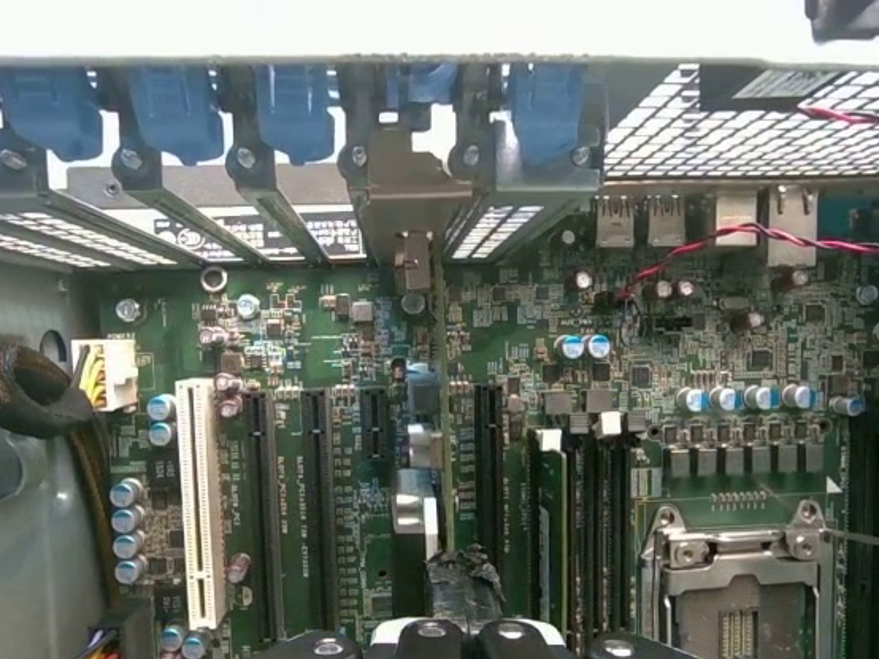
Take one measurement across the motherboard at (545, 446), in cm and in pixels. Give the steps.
Actual span ≈ 27.3 cm
Endpoints: (112, 435), (848, 455)
Span in the image = √((848 − 112)² + (455 − 435)²) = 736 px
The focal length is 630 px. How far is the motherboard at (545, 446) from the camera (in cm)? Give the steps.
Distance = focal length × actual span ÷ span in the image = 630 × 27.3 ÷ 736 = 23.4 cm
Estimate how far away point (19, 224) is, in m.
0.13
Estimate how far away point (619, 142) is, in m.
0.15
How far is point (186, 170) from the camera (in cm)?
11.5
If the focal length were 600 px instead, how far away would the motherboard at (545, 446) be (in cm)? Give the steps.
Distance = focal length × actual span ÷ span in the image = 600 × 27.3 ÷ 736 = 22.3 cm
